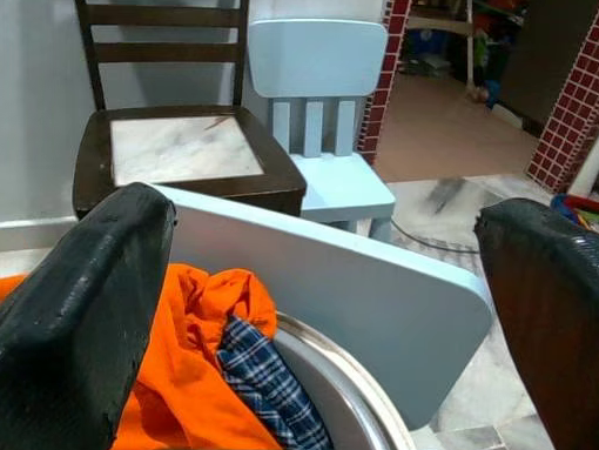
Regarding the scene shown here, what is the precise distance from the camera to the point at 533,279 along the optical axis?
0.081 m

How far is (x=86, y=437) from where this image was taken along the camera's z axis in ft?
0.220

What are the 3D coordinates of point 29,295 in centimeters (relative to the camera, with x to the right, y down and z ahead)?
(-3.5, 0.9, 6.0)

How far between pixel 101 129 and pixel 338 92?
59.5 centimetres

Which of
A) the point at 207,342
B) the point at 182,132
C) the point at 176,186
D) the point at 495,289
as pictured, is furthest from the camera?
the point at 182,132

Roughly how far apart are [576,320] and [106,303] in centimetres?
6.7

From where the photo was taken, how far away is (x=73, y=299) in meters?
0.060

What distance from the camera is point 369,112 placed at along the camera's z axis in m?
1.339

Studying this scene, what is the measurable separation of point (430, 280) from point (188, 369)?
0.696 ft

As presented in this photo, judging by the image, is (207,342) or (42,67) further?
(42,67)

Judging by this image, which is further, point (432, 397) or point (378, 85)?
point (378, 85)

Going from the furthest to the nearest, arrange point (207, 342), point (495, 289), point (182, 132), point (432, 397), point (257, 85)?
point (257, 85) → point (182, 132) → point (432, 397) → point (207, 342) → point (495, 289)

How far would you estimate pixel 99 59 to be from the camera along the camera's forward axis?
99.1cm

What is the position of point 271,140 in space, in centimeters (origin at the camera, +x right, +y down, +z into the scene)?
(-6.0, -18.3, 101.9)

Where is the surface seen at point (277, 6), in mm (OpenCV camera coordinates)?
(-53, -528, 1126)

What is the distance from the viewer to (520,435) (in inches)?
40.11

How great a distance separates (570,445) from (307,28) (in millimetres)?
1172

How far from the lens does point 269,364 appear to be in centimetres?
38.8

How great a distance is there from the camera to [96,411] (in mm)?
68

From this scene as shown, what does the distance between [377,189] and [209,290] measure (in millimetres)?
833

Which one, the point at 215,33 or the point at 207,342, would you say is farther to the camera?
the point at 215,33

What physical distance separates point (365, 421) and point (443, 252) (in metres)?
1.189

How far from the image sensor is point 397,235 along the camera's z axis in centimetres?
152.3
